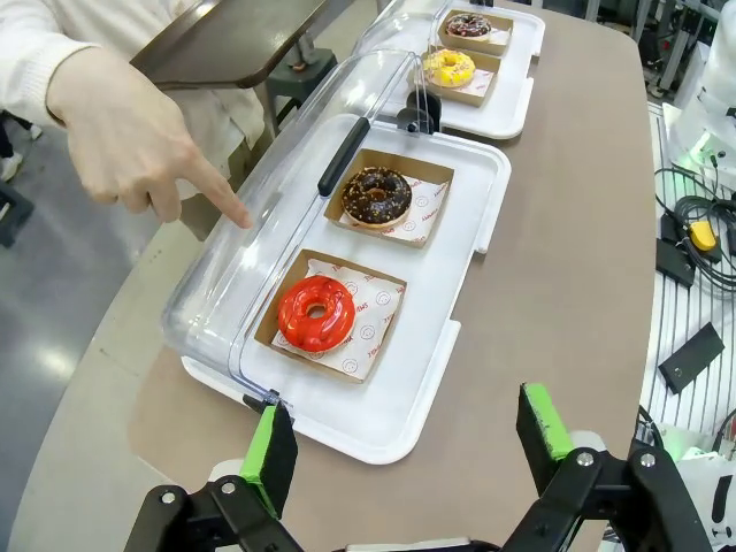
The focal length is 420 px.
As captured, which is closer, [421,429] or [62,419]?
[421,429]

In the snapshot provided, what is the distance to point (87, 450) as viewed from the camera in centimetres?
128.5

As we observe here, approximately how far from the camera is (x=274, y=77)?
59.95 inches

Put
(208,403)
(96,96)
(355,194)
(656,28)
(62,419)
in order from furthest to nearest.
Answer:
(656,28) > (62,419) > (355,194) > (208,403) > (96,96)

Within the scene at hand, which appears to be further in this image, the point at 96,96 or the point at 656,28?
the point at 656,28

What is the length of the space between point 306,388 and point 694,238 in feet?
2.443

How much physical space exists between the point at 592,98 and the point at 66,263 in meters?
2.249

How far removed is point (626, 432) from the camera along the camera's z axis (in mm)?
400

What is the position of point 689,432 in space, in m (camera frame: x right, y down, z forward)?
(0.512, 0.240, 0.488)

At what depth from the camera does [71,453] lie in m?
1.281

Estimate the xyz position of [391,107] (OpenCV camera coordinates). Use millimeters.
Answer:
(40, -281, 633)

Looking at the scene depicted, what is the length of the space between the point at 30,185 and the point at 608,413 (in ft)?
10.327

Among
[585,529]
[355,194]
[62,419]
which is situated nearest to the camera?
[585,529]

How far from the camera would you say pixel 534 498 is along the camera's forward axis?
0.386 metres

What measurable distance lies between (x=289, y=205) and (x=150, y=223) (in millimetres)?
1728

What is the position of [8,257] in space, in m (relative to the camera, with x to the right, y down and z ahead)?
(-2.151, -0.148, 1.835)

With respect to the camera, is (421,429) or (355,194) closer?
(421,429)

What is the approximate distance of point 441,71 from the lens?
0.652 meters

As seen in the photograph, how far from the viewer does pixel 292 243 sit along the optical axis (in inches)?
13.13

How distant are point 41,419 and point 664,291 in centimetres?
219.8

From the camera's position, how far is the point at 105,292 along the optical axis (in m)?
1.620

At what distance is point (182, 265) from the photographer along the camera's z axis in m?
1.617

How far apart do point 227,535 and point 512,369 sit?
0.419 m
